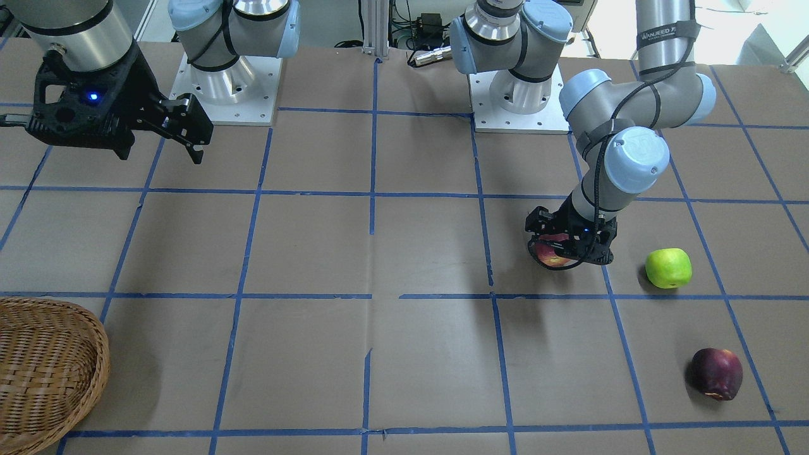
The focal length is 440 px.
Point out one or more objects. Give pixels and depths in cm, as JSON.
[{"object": "green apple", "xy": [665, 268], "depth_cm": 84.1}, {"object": "black power adapter", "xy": [430, 26], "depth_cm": 222.9}, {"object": "dark red apple", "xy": [717, 373], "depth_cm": 74.7}, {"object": "woven wicker basket", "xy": [55, 356], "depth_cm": 75.3}, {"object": "silver cylindrical connector", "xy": [441, 54], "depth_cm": 117.8}, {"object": "aluminium frame post", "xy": [375, 12], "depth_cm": 108.7}]
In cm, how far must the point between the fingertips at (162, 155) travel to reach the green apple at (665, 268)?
87.1
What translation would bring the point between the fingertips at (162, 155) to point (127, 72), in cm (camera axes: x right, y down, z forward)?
4.7, -5.4, -14.5
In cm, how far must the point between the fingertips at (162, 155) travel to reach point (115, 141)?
17.3
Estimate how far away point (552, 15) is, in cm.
93.2
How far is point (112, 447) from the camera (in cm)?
70.2
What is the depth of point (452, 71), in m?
1.172
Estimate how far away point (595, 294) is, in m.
0.873
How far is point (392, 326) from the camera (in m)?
0.825
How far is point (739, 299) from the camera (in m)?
0.887
